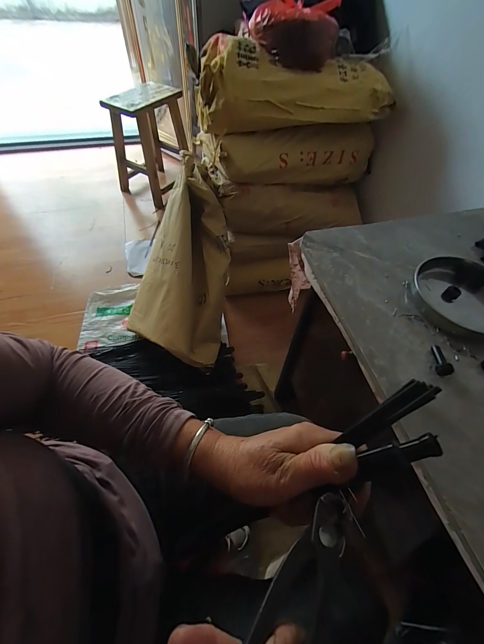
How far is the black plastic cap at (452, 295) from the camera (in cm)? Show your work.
Edges: (443, 301), (458, 287)
Real size ≈ 3.0 cm
Apparent size = √((458 - 443)² + (301 - 287)²) = 21 px
Focal length ≈ 290 px
Depth = focal length × real size / apparent size = 290 × 3.0 / 21 = 41.4 cm
